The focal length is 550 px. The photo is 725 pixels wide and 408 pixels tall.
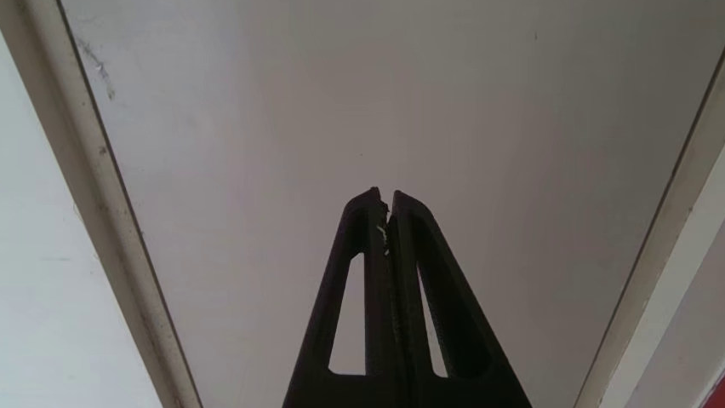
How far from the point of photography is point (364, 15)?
0.418 meters

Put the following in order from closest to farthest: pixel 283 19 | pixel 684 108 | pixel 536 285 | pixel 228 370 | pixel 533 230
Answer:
pixel 283 19, pixel 684 108, pixel 533 230, pixel 536 285, pixel 228 370

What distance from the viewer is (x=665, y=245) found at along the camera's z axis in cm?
56.2

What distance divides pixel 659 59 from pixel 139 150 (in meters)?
0.434

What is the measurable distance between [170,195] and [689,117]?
45.9cm

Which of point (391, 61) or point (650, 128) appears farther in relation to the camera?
point (650, 128)

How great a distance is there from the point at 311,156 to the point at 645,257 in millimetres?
358

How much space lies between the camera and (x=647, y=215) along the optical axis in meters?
0.539

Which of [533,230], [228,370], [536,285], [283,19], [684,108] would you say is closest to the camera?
[283,19]

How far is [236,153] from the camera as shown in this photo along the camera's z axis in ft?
1.598

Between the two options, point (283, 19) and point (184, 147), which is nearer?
point (283, 19)

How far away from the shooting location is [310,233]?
1.789 feet

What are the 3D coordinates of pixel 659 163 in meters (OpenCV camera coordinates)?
(0.262, -0.036, 0.503)

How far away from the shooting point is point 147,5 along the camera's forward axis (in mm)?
409

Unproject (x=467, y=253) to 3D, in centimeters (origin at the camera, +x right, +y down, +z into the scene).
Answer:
(10.7, 5.0, 56.7)

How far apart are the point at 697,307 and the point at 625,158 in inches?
7.45

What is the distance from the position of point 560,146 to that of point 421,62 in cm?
14.8

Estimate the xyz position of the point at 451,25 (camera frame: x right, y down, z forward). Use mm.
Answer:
(66, -134, 425)

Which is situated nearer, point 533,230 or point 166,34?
point 166,34

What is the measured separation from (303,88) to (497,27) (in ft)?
0.511

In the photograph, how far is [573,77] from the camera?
452mm

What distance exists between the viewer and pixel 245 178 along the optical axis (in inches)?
19.83

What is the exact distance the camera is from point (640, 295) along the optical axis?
604 millimetres
